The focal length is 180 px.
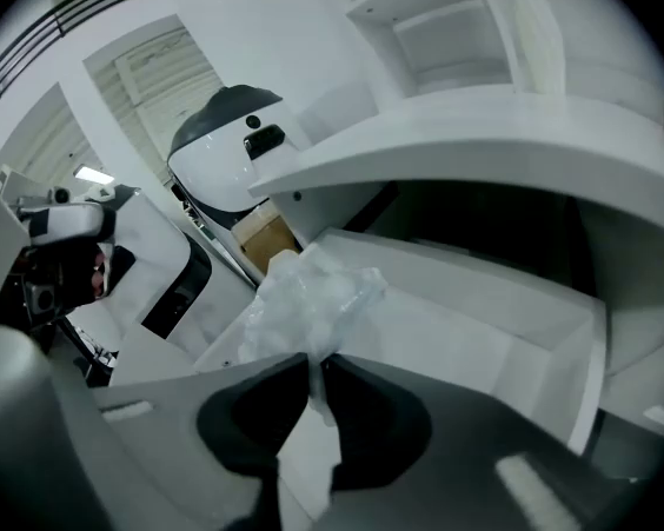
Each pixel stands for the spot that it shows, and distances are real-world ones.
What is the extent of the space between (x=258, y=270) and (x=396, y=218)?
1.197ft

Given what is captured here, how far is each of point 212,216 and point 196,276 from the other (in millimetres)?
243

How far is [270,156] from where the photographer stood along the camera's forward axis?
0.57 metres

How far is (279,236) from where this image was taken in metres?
0.38

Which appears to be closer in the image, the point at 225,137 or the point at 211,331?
the point at 225,137

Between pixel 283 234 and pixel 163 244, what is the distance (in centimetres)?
47.5

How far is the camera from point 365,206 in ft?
1.23

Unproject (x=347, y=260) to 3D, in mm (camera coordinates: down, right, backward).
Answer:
(-6, 22, -242)

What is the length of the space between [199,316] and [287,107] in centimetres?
88.4

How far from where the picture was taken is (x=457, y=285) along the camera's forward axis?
0.15 meters

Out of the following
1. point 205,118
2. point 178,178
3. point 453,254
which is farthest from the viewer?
point 178,178

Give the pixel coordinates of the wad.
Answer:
[306, 306]

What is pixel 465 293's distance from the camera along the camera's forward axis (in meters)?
0.15

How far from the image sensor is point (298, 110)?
2.488ft

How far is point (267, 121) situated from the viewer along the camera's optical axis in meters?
0.52

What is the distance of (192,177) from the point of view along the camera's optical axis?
505 millimetres

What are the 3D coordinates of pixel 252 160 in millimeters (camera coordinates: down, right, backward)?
(-366, -271, -530)

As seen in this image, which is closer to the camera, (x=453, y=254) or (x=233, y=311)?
(x=453, y=254)
